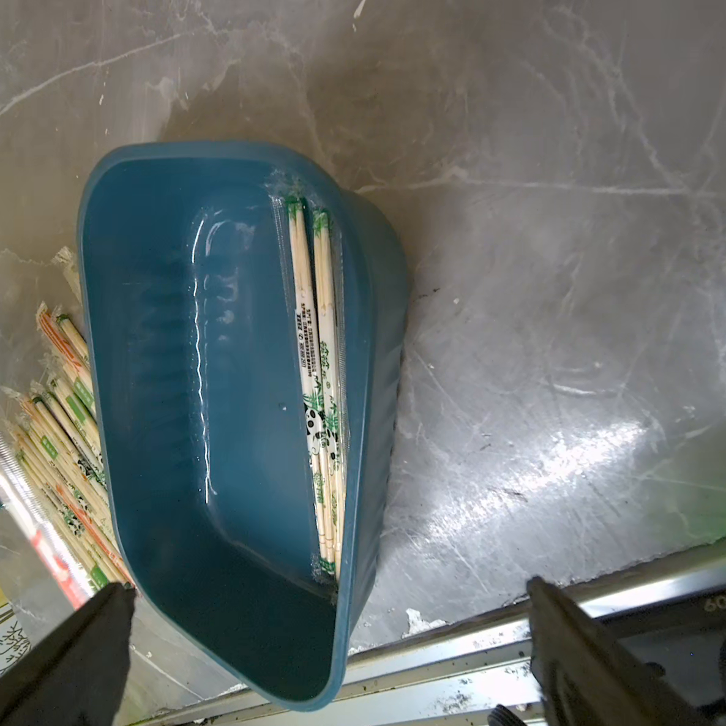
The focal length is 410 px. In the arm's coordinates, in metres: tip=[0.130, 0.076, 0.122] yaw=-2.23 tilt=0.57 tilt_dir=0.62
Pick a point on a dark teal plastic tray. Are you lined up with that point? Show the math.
Dark teal plastic tray: at (199, 399)
Going straight down, the gripper lands at: (453, 414)
Offset right in the picture: about -0.158 m
Offset up in the picture: about -0.024 m, after correcting for the viewing angle (in raw pixels, the point is above the landing spot)
Picture right, in the arm's axes = (cos(yaw), sin(yaw)) = (cos(-2.23), sin(-2.23)) = (-0.612, -0.790)
Picture up, in the arm's axes = (-sin(yaw), cos(yaw)) = (0.790, -0.612)
Move = offset right * picture right + offset up * picture up = -0.158 * (-0.612, -0.790) + (-0.024) * (0.790, -0.612) = (0.078, 0.140) m
Goal = tip + move = (0.130, 0.076) + (0.078, 0.140) = (0.208, 0.216) m
Distance to move = sqrt(0.078^2 + 0.140^2) = 0.160 m
Lined up (within 0.02 m)? 0.160 >= 0.02, so no
